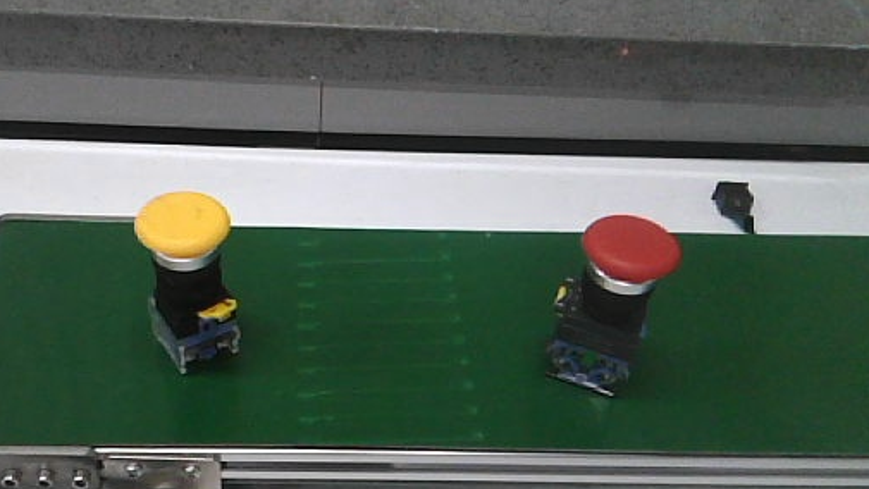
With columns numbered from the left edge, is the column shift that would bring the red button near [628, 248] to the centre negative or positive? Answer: negative
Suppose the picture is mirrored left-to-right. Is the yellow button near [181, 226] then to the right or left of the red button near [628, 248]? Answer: right
